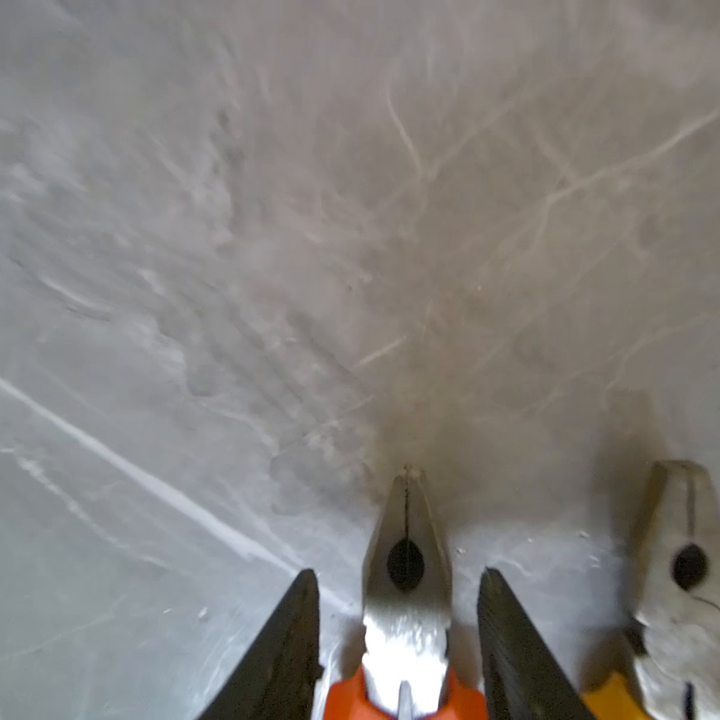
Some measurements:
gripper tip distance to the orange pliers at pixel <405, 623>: 1.1 centimeters.
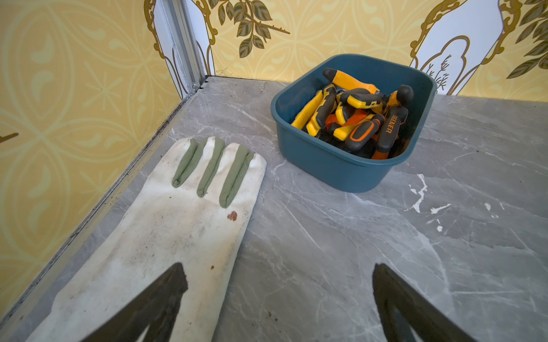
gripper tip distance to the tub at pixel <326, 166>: 13.7 centimeters.
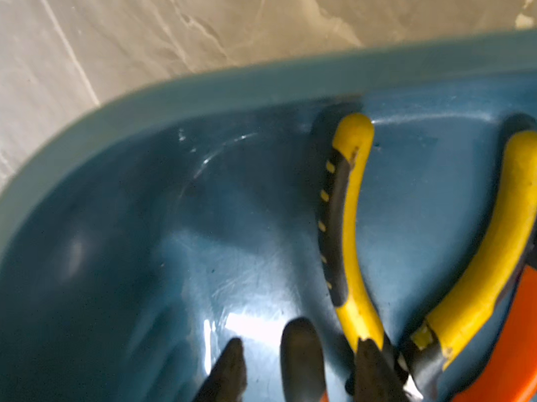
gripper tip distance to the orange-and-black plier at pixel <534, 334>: 8.7 centimeters.
